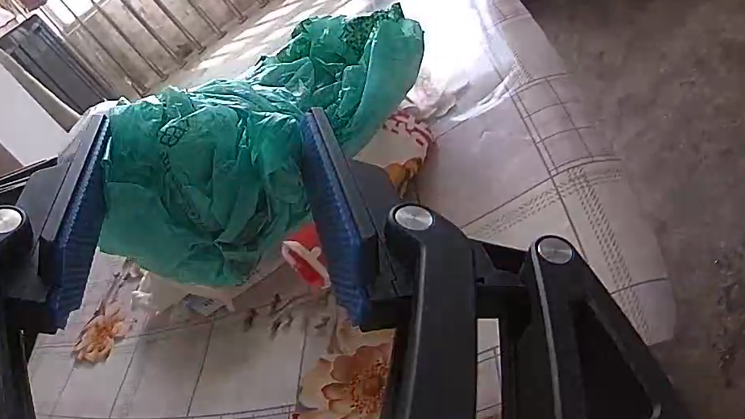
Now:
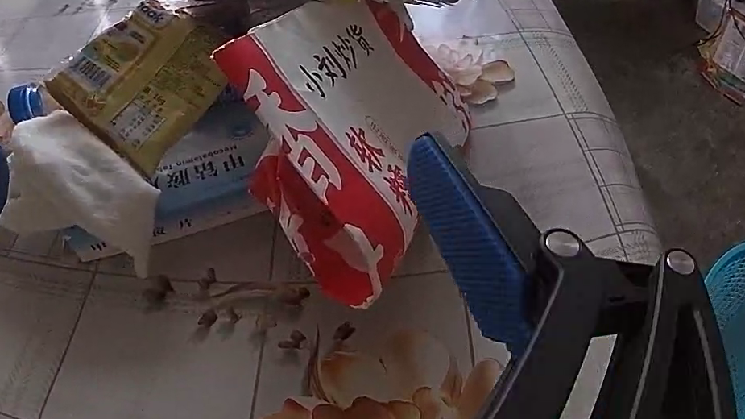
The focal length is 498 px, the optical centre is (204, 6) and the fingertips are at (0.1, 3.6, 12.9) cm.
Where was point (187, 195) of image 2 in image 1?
[256, 255]
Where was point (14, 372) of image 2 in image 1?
[173, 392]
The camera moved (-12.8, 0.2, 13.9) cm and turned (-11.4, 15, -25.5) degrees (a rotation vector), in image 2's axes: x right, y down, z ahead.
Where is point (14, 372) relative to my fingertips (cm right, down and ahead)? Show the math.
In image 1: (173, 392)
Lens distortion: too large to triangulate
Depth by eye ≈ 19.1 cm
Right of the camera ≈ -9.8 cm
Down from the camera ≈ 19.0 cm
From the fingertips = (right, down, depth) − fingertips = (-9.8, 19.0, 19.1) − (0.1, 3.6, 12.9) = (-9.9, 15.4, 6.2) cm
If I closed now, would that point be between the fingertips? no
